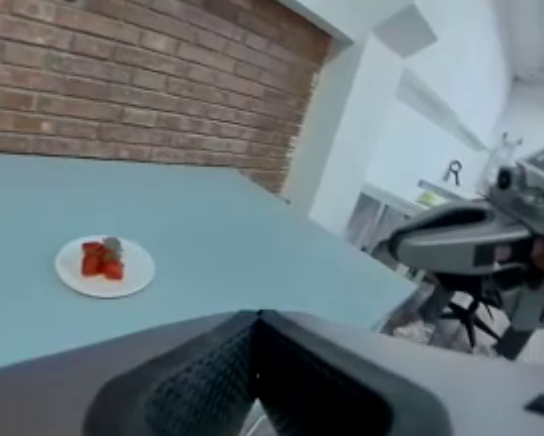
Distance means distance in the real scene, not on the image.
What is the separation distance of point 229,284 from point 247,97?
2.606 ft

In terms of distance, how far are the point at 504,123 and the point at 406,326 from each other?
4889 mm

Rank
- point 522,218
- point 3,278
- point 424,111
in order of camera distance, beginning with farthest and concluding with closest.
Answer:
point 424,111 → point 3,278 → point 522,218

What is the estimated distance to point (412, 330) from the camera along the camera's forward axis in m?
1.619

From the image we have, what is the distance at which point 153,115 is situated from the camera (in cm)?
86.9

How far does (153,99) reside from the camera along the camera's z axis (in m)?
0.843

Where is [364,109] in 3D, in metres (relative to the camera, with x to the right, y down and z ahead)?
(0.434, -0.493, 1.309)

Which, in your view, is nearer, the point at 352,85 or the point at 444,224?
the point at 444,224

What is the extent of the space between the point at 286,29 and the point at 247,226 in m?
0.807

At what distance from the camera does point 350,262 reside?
2.456 ft

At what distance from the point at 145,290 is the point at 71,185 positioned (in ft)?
1.249

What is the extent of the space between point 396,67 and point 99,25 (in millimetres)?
1336

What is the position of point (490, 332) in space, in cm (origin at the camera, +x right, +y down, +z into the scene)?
(146.6, 81.7, 179.8)

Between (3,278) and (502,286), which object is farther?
(3,278)

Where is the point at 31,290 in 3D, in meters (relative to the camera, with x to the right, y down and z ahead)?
(-0.323, 0.110, 0.346)

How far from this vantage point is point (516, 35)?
308.2 centimetres

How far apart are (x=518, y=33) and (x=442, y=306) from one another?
408.2 centimetres

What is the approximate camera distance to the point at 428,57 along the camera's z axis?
1.627 meters

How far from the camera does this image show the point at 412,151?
8.217ft

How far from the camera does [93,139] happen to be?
0.777m

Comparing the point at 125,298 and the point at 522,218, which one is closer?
the point at 522,218

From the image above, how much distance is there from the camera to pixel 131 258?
0.481 m

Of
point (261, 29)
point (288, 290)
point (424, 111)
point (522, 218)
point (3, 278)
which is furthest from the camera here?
point (424, 111)
